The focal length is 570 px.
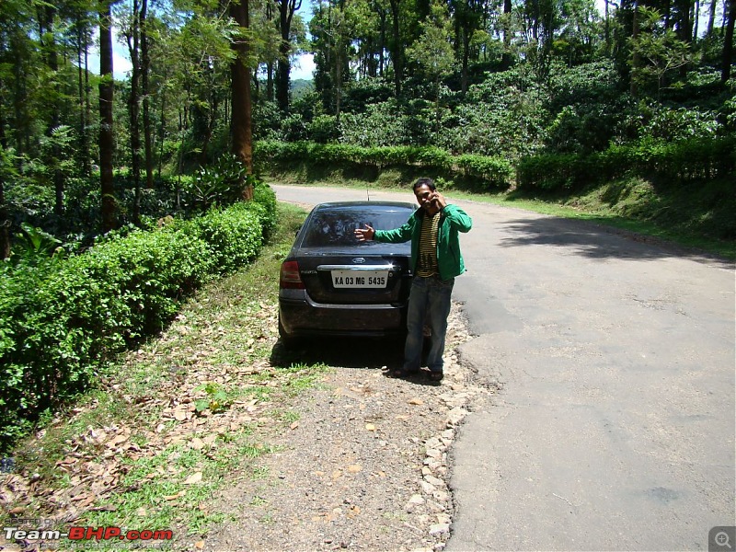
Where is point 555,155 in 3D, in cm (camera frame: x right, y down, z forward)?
(756, -485, 2297)

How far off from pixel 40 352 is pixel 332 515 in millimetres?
2845

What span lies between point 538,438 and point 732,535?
1360 millimetres

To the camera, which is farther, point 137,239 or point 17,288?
point 137,239

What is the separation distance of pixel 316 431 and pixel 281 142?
38.9 metres

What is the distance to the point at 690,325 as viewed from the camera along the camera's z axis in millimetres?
6551

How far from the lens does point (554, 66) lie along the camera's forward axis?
46.2 meters

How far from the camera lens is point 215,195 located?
1367cm

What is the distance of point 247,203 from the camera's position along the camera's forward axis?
480 inches

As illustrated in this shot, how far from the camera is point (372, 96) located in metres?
50.6

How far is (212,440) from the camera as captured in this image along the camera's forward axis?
435cm

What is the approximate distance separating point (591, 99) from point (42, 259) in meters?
35.5

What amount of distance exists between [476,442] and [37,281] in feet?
12.4

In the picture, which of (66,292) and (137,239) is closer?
(66,292)

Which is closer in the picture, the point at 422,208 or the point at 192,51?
the point at 422,208

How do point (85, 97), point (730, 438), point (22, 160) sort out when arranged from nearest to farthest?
1. point (730, 438)
2. point (22, 160)
3. point (85, 97)

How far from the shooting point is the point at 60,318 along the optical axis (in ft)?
15.8

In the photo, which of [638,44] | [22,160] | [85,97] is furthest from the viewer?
[638,44]

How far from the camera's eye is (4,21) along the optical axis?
27.7 ft

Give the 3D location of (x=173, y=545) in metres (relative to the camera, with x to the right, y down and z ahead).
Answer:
(-1.05, 1.45, 3.07)

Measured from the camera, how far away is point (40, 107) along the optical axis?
10.2 m

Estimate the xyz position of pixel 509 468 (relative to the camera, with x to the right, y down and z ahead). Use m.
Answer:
(0.94, 1.28, 3.78)

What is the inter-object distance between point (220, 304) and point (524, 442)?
17.9 ft
